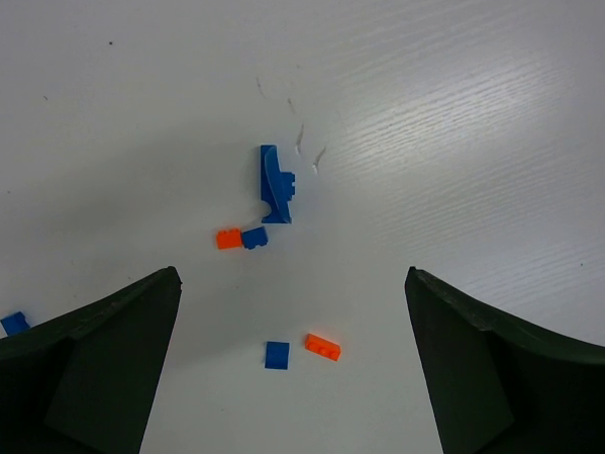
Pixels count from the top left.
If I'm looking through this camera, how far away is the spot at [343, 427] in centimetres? 28.7 cm
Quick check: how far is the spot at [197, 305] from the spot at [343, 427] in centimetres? 13.9 cm
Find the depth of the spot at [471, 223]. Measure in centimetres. 26.2 cm
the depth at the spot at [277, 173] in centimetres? 23.6 cm
